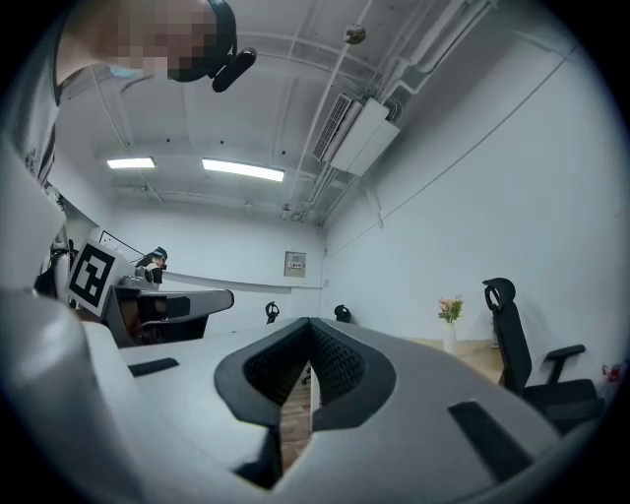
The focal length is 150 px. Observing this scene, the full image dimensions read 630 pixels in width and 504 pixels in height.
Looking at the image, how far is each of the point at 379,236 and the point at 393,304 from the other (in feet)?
2.838

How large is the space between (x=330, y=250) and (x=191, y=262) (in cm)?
297.7

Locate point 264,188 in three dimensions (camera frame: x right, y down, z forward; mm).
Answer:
(-987, -1209, 2918)

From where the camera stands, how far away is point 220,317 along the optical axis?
2475mm

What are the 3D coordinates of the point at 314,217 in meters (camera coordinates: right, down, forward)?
(0.075, -0.704, 3.534)

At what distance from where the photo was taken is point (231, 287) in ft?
8.944

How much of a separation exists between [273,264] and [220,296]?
3.029 metres

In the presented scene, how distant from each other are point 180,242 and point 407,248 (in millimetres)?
3991

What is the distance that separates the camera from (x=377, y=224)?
75.31 inches

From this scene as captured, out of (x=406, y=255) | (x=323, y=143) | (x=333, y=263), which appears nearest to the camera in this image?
(x=406, y=255)

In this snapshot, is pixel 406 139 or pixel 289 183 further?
pixel 289 183

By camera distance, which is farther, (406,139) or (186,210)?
(186,210)

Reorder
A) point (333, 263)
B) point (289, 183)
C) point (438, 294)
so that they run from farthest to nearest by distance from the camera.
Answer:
point (333, 263) > point (289, 183) > point (438, 294)

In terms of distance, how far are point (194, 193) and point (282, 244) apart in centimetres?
221.0

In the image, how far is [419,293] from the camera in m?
1.184

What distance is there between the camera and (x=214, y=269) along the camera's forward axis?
104.94 inches

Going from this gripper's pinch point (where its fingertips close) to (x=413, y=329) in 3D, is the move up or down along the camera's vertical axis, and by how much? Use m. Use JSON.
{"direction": "down", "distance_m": 0.751}

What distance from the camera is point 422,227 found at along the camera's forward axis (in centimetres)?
124.7

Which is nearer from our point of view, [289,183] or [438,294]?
[438,294]

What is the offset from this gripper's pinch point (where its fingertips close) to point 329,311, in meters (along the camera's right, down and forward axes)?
(0.373, 1.289, 2.768)

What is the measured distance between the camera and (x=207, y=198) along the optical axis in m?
2.810

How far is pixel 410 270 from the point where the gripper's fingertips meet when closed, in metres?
1.602

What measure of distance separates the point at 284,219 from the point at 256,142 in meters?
1.800

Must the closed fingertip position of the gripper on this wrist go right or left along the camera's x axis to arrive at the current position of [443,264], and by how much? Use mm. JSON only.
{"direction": "right", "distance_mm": 1125}

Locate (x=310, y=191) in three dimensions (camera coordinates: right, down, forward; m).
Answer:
(-0.017, -1.140, 2.981)

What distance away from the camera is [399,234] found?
60.43 inches

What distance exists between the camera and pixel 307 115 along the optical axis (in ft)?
5.534
